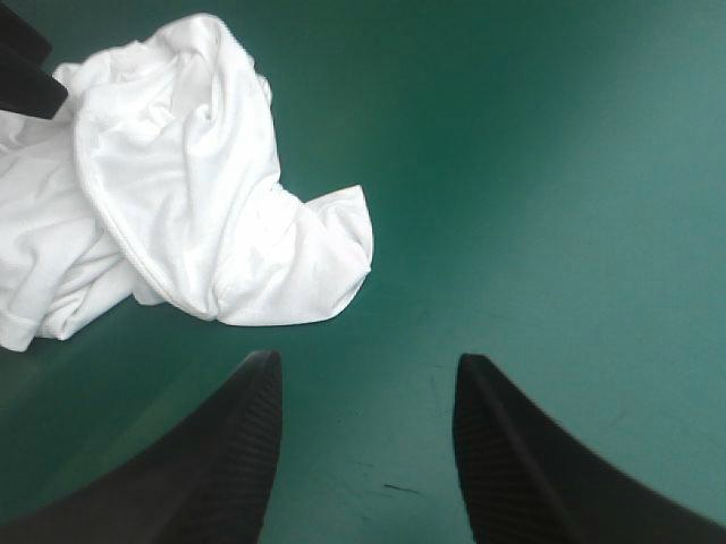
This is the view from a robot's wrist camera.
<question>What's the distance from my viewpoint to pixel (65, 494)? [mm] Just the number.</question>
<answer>350</answer>
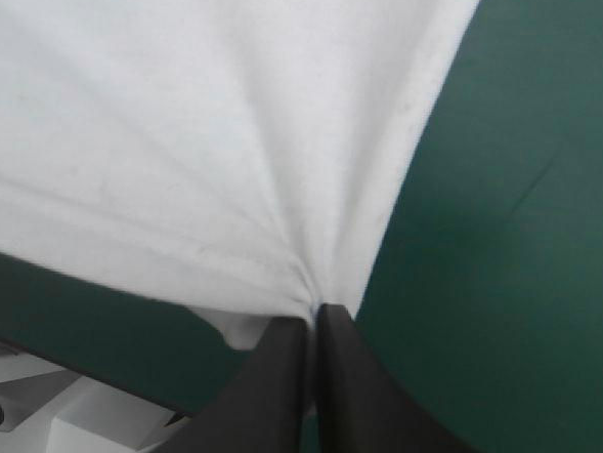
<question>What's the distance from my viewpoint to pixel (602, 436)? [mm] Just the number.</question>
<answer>187</answer>
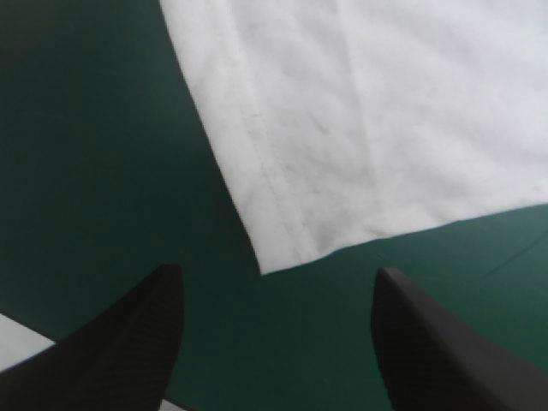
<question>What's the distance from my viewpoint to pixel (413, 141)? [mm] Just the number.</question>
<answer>143</answer>
